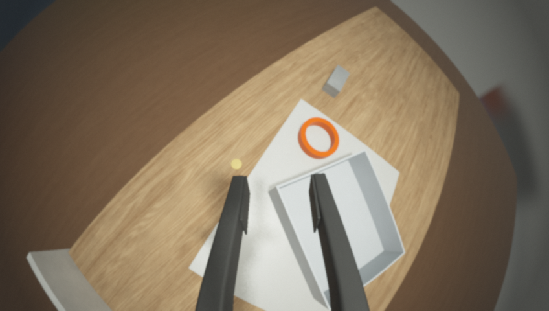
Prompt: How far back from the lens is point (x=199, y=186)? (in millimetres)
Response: Around 413mm

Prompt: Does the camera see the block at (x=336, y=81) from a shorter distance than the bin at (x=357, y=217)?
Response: No

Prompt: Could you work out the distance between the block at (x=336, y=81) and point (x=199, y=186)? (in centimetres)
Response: Around 43.9cm

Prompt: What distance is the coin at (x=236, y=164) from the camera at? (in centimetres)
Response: Around 44.3cm

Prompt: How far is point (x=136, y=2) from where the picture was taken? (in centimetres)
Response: Around 155.9cm

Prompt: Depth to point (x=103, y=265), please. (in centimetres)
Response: Around 30.4cm

